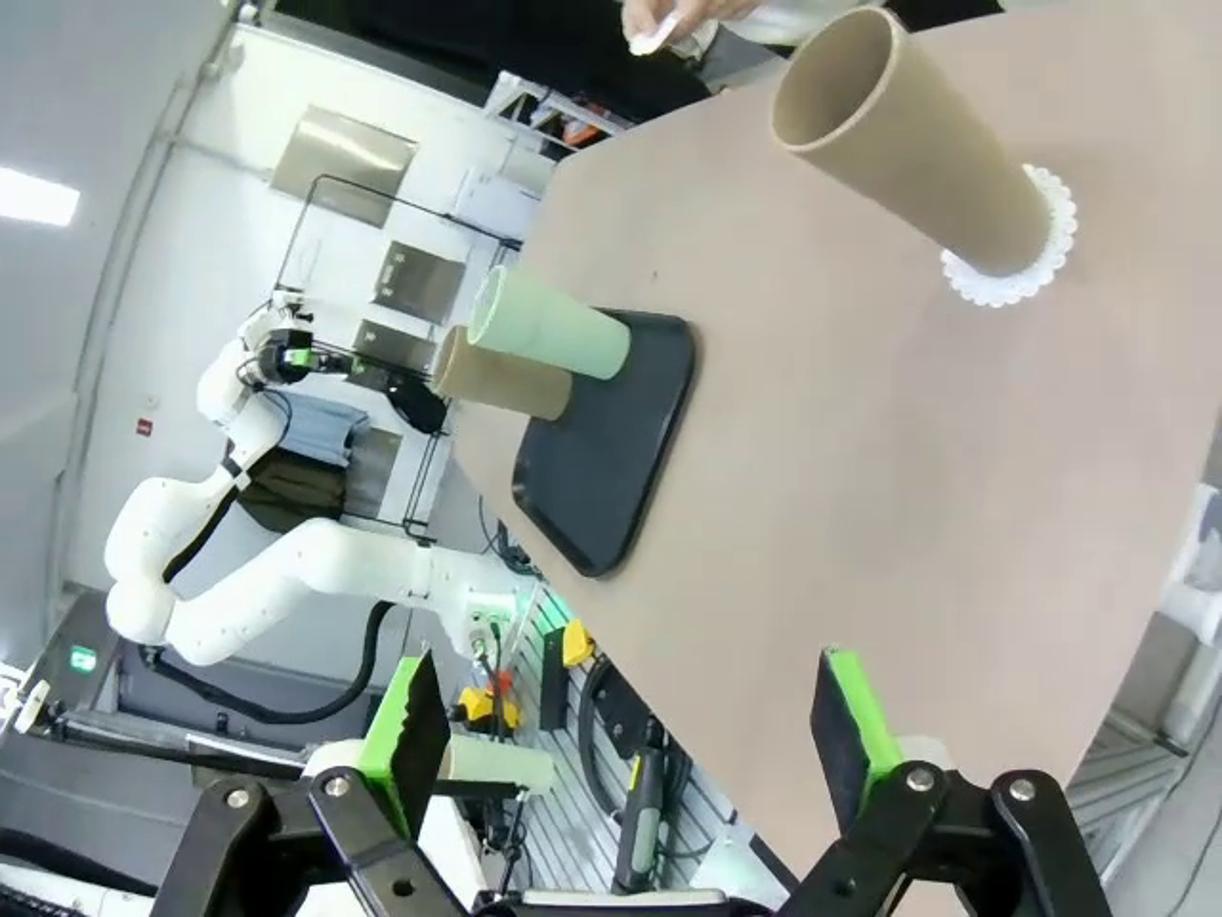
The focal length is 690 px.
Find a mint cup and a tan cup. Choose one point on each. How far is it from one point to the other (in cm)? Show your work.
Mint cup: pixel (531, 319), depth ≈ 66.2 cm
Tan cup: pixel (867, 109), depth ≈ 24.6 cm
Gap in the image plane ≈ 18.7 cm
Depth gap = 66.2 − 24.6 = 41.6 cm
Distance = √(gap in the image plane² + depth gap²) = √(18.7² + 41.6²) = 45.6 cm
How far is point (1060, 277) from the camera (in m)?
0.311
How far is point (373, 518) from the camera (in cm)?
453.1
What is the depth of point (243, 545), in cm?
413.8
